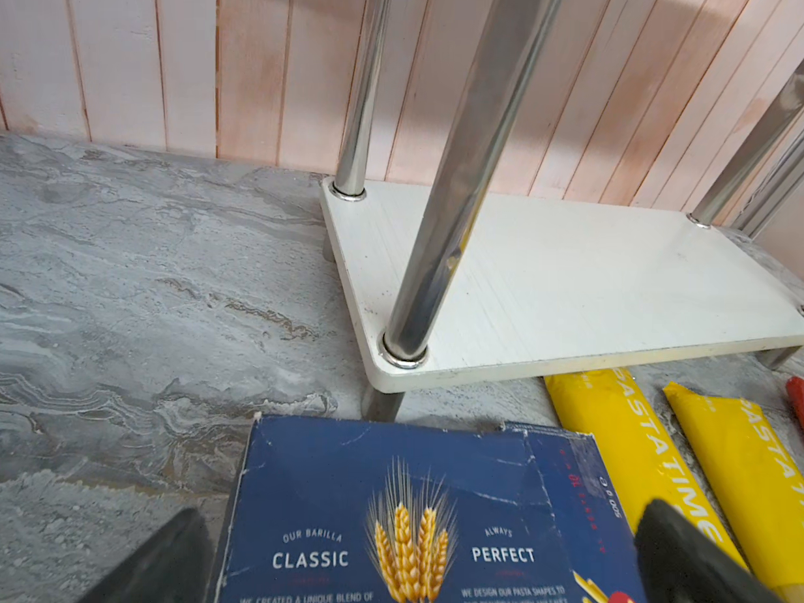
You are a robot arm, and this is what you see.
Prompt: What distance lies between the wide Barilla box @ x=402, y=540 and the tips of the gripper? I need it in m. Roughly is fine. Just the number.
Response: 0.09

